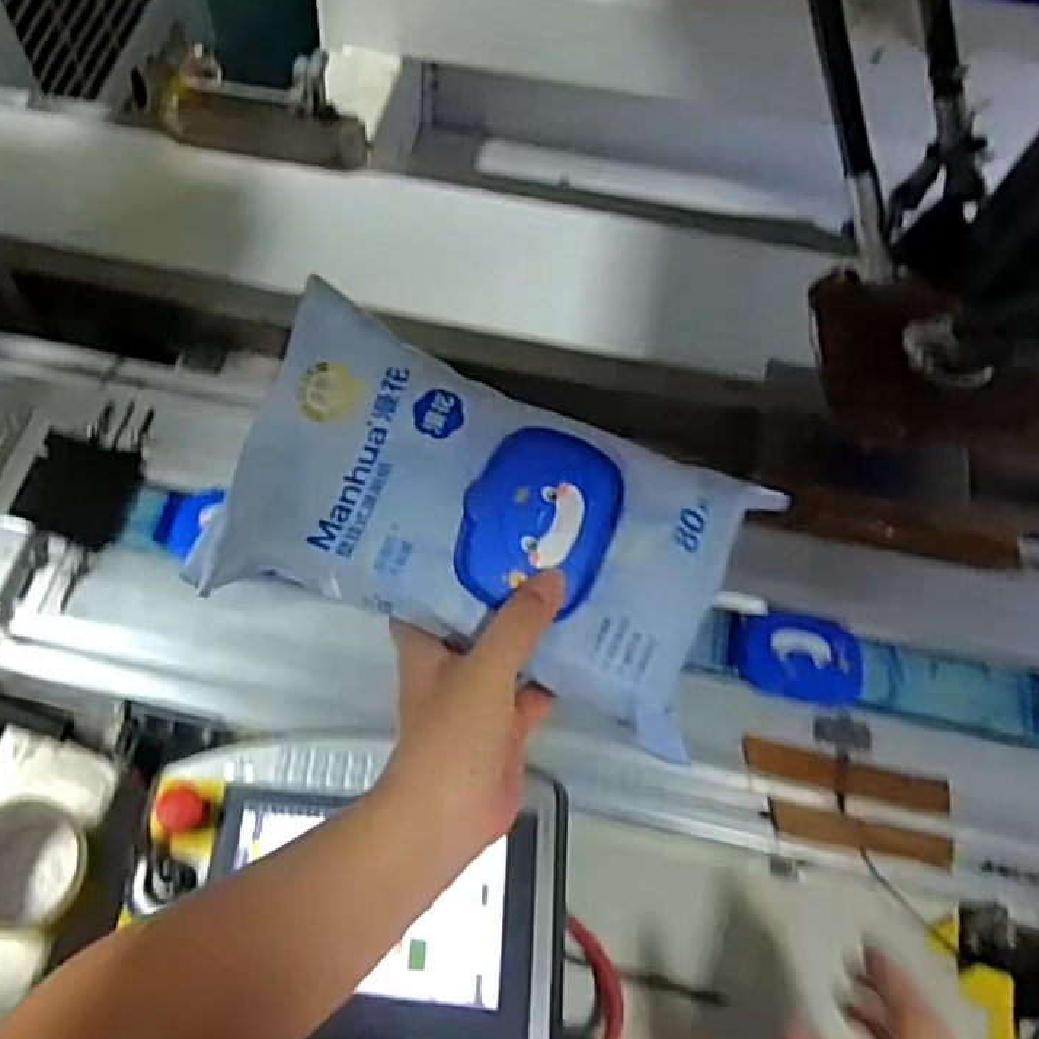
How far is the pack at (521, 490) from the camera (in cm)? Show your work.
Endpoints: (245, 436), (702, 628)
Physical size ~ 23.1 cm
Size in pixels = sqrt((702 - 245)**2 + (628 - 436)**2) = 496 px
Focal length ~ 900 px
Depth = focal length * physical size / size in pixels = 900 * 23.1 / 496 = 41.9 cm
